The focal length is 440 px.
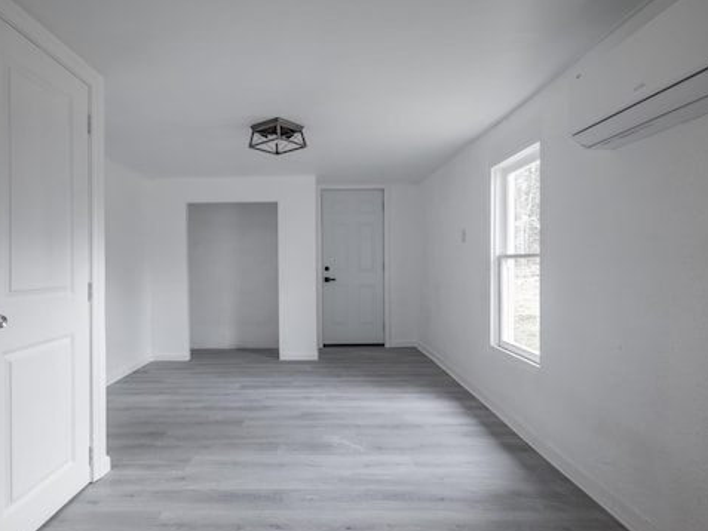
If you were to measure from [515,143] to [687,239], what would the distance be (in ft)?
5.28

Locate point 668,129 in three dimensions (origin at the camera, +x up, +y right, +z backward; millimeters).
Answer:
(537, 1230, -1875)

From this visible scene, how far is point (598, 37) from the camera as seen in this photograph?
219 cm

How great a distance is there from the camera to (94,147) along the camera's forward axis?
90.3 inches

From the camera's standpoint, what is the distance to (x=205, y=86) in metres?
2.53

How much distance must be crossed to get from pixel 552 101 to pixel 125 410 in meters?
3.78

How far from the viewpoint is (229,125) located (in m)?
3.26

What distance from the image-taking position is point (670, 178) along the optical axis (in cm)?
188

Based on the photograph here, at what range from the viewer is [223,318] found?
6177 mm

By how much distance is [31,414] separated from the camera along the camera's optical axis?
180 cm

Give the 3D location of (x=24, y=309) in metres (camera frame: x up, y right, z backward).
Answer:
(-0.18, -1.39, -1.74)

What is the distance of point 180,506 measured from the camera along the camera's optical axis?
2096 mm

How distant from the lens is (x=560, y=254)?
106 inches

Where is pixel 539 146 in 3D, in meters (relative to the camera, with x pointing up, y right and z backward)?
(0.76, 1.16, -2.94)

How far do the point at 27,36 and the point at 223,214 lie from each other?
4440mm

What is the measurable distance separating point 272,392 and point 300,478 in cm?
170

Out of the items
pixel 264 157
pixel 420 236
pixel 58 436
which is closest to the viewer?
pixel 58 436

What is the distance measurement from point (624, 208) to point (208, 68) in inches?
85.0

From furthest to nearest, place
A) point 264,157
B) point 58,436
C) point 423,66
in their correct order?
point 264,157
point 423,66
point 58,436

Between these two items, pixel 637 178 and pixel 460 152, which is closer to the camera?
pixel 637 178

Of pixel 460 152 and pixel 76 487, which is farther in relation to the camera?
pixel 460 152

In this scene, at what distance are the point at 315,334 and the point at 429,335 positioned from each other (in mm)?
1449

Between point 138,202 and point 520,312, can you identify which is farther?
point 138,202
